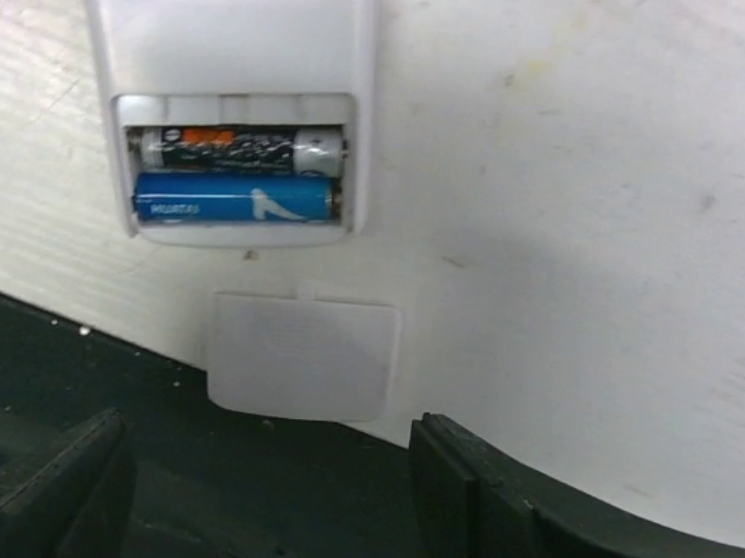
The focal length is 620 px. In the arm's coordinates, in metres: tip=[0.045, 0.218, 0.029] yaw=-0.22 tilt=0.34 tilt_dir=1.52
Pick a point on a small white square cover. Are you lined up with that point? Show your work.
Small white square cover: at (299, 356)
Where the gripper would land: (278, 367)
Gap right in the picture ≈ 0.006 m
Gap up in the picture ≈ 0.002 m
Picture right, in the arm's axes = (cos(yaw), sin(yaw)) = (cos(-0.22), sin(-0.22)) = (0.976, -0.218)
Picture up, in the arm's axes = (-sin(yaw), cos(yaw)) = (0.218, 0.976)
Move = gap right * picture right + gap up * picture up = 0.006 * (0.976, -0.218) + 0.002 * (0.218, 0.976) = (0.006, 0.001) m
Target = tip + move = (0.045, 0.218) + (0.006, 0.001) = (0.051, 0.219) m
Length of the move = sqrt(0.006^2 + 0.001^2) = 0.006 m
Lined up (within 0.02 m)? 0.006 < 0.02, so yes
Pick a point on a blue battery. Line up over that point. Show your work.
Blue battery: at (173, 196)
Where the gripper would land: (278, 367)
Gap right in the picture ≈ -0.022 m
Gap up in the picture ≈ 0.051 m
Picture right, in the arm's axes = (cos(yaw), sin(yaw)) = (cos(-0.22), sin(-0.22)) = (0.976, -0.218)
Picture up, in the arm's axes = (-sin(yaw), cos(yaw)) = (0.218, 0.976)
Move = gap right * picture right + gap up * picture up = -0.022 * (0.976, -0.218) + 0.051 * (0.218, 0.976) = (-0.010, 0.055) m
Target = tip + move = (0.045, 0.218) + (-0.010, 0.055) = (0.035, 0.273) m
Length of the move = sqrt((-0.010)^2 + 0.055^2) = 0.056 m
Lined up before moving (within 0.02 m)? 0.056 >= 0.02, so no
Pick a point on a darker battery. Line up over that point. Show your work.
Darker battery: at (176, 149)
Where the gripper would land: (278, 367)
Gap right in the picture ≈ -0.021 m
Gap up in the picture ≈ 0.060 m
Picture right, in the arm's axes = (cos(yaw), sin(yaw)) = (cos(-0.22), sin(-0.22)) = (0.976, -0.218)
Picture up, in the arm's axes = (-sin(yaw), cos(yaw)) = (0.218, 0.976)
Move = gap right * picture right + gap up * picture up = -0.021 * (0.976, -0.218) + 0.060 * (0.218, 0.976) = (-0.007, 0.063) m
Target = tip + move = (0.045, 0.218) + (-0.007, 0.063) = (0.038, 0.281) m
Length of the move = sqrt((-0.007)^2 + 0.063^2) = 0.063 m
Lined up before moving (within 0.02 m)? 0.063 >= 0.02, so no
